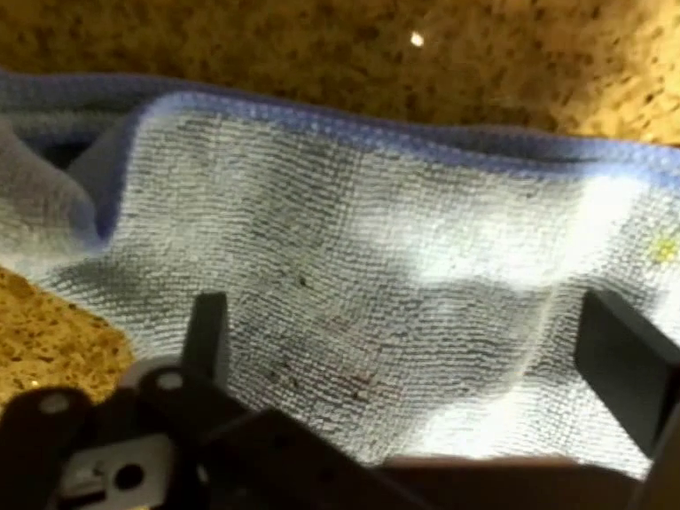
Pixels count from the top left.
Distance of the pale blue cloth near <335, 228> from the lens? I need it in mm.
172 mm
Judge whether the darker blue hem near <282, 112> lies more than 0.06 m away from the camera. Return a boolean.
true
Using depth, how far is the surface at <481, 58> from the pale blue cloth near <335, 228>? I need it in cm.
5.8 cm
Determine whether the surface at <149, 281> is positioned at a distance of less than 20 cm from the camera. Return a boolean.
true
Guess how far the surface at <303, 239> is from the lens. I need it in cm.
17.3 cm
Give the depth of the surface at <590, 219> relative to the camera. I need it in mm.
174 mm
